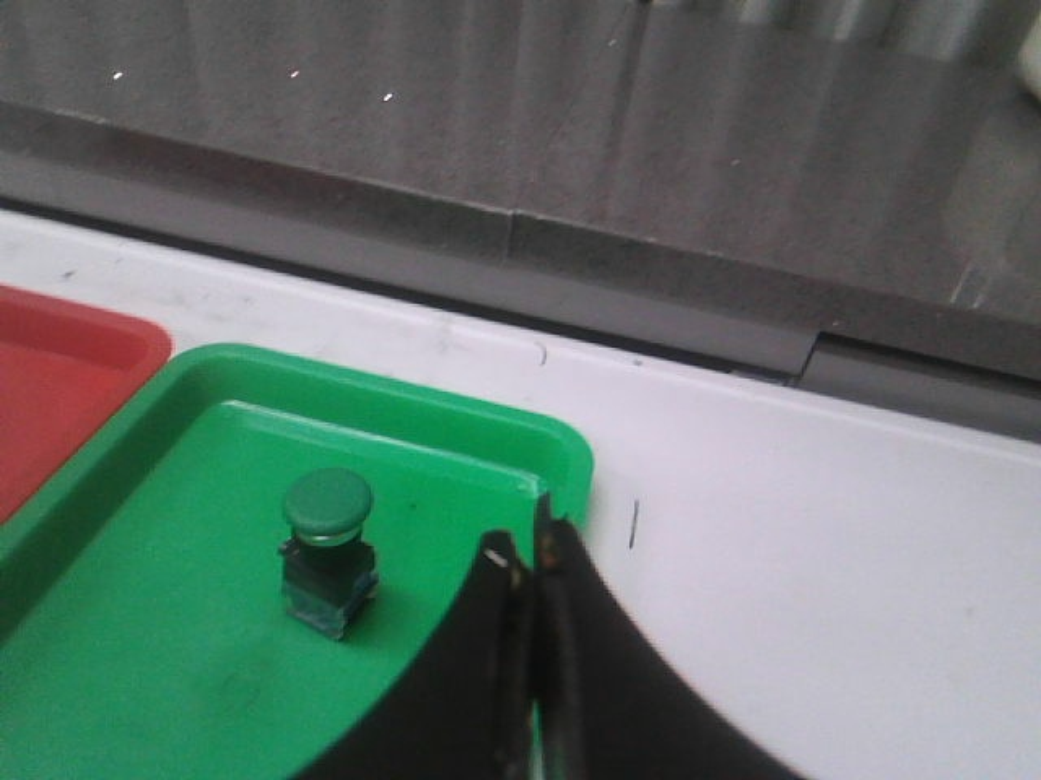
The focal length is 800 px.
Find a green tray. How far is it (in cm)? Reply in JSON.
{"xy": [156, 662], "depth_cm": 35.7}
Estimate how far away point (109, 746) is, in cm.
32.6
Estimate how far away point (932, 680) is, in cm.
40.2
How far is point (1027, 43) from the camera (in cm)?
90.4
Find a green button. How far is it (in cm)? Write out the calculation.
Location: (327, 504)
Endpoints: (283, 507), (370, 507)
Apparent size = 370 - 283 = 87 px
Actual size ~ 3.6 cm
Distance from the camera = focal length * actual size / apparent size = 800 * 3.6 / 87 = 33.1 cm
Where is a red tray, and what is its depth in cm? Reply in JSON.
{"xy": [74, 358], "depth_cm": 50.8}
